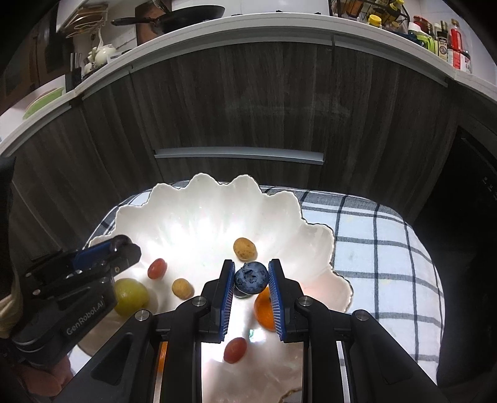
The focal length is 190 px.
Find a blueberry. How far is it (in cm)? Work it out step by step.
Pixel: (252, 277)
Edge pixels: (239, 290), (265, 266)
Apparent span = sqrt((265 - 239)**2 + (290 - 266)**2) = 35 px
True span ~ 2.2 cm
Depth = focal length * true span / apparent span = 190 * 2.2 / 35 = 11.9 cm
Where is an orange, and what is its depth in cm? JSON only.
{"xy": [263, 309], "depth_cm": 15.7}
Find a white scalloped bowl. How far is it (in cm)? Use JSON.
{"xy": [192, 225], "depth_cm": 25.5}
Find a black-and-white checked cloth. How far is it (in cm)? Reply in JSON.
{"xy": [390, 272], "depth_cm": 19.4}
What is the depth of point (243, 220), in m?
0.245
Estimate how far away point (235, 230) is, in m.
0.248
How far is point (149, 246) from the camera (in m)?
0.234
